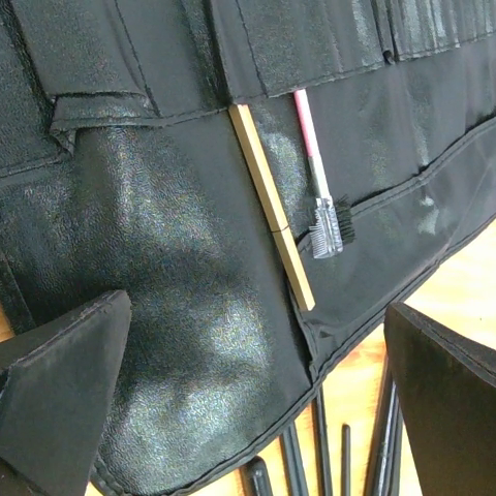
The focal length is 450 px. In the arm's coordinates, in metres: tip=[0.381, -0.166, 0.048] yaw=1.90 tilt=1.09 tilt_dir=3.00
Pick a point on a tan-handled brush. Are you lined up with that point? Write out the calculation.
Tan-handled brush: at (239, 111)
Spot straight below the gripper: (198, 301)
Gap right in the picture ≈ 0.013 m
Gap up in the picture ≈ 0.077 m
Picture right, in the arm's axes = (cos(yaw), sin(yaw)) = (cos(1.90), sin(1.90)) = (-0.323, 0.946)
Picture up, in the arm's axes = (-sin(yaw), cos(yaw)) = (-0.946, -0.323)
Move = gap right × picture right + gap up × picture up = 0.013 × (-0.323, 0.946) + 0.077 × (-0.946, -0.323) = (-0.077, -0.013) m
New position = tip + move = (0.381, -0.166) + (-0.077, -0.013) = (0.304, -0.179) m
Distance to move = √((-0.077)² + (-0.013)²) = 0.078 m
Lined up (within 0.02 m)? 0.078 ≥ 0.02, so no
